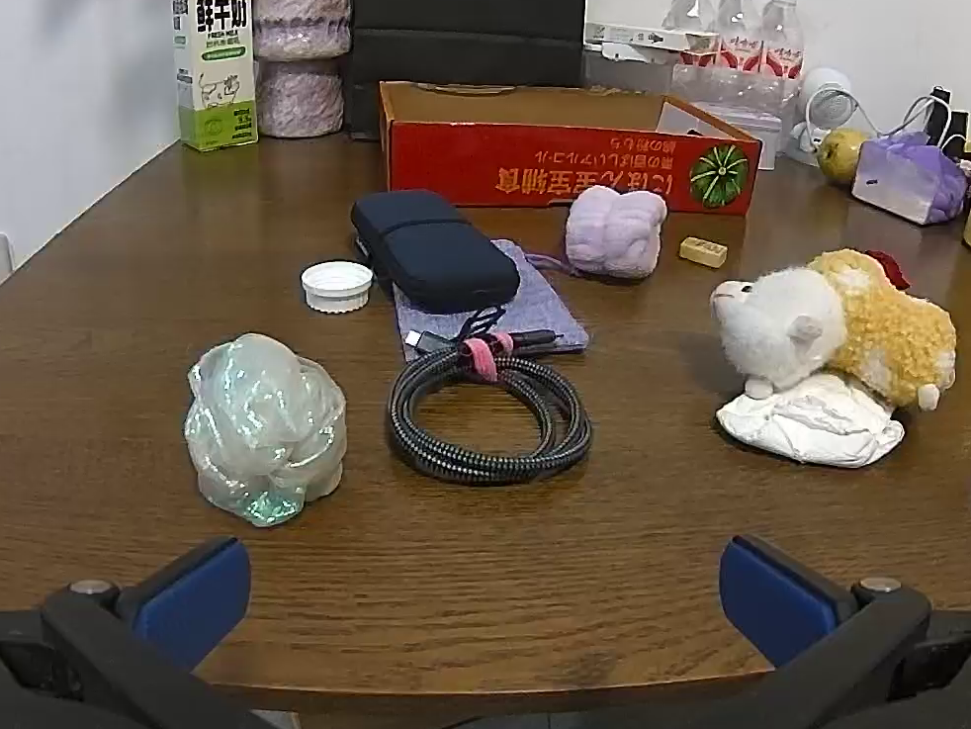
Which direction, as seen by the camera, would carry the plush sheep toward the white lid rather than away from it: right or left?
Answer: Left
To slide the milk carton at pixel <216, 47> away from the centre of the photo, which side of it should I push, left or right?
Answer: Right
